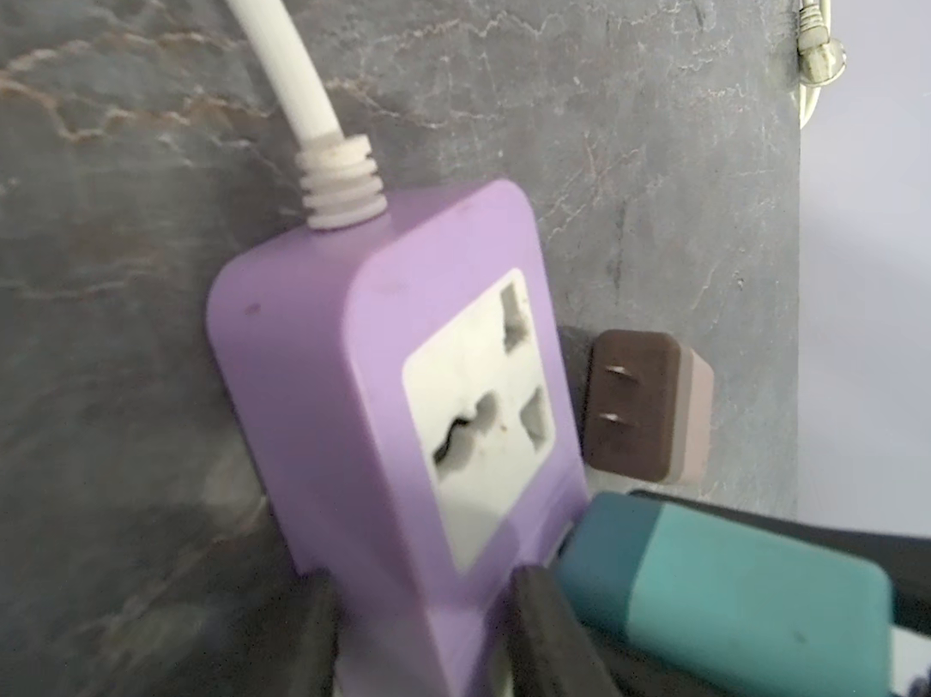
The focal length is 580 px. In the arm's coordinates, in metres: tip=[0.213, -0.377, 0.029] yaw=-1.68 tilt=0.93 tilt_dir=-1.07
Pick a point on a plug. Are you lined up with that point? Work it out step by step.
Plug: at (734, 617)
Where the gripper would land, going straight down: (404, 610)
Error right in the image ≈ 0.026 m
Error up in the image ≈ 0.004 m
Image right, in the arm's axes = (cos(yaw), sin(yaw)) = (cos(-1.68), sin(-1.68)) = (-0.109, -0.994)
Image up, in the arm's axes = (-sin(yaw), cos(yaw)) = (0.994, -0.109)
Move = error right × image right + error up × image up = 0.026 × (-0.109, -0.994) + 0.004 × (0.994, -0.109) = (0.001, -0.026) m
Target = tip + move = (0.213, -0.377) + (0.001, -0.026) = (0.214, -0.403) m
Distance to move = √(0.001² + (-0.026)²) = 0.026 m
Lined up (within 0.02 m)? 0.026 ≥ 0.02, so no
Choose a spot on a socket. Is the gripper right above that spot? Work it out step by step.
Socket: at (485, 411)
Where the gripper would land, going straight down: (404, 610)
Error right in the image ≈ 0.008 m
Error up in the image ≈ 0.030 m
Image right, in the arm's axes = (cos(yaw), sin(yaw)) = (cos(-1.68), sin(-1.68)) = (-0.109, -0.994)
Image up, in the arm's axes = (-sin(yaw), cos(yaw)) = (0.994, -0.109)
Move = error right × image right + error up × image up = 0.008 × (-0.109, -0.994) + 0.030 × (0.994, -0.109) = (0.029, -0.011) m
Target = tip + move = (0.213, -0.377) + (0.029, -0.011) = (0.242, -0.388) m
Distance to move = √(0.029² + (-0.011)²) = 0.031 m
Lined up (within 0.02 m)? 0.031 ≥ 0.02, so no
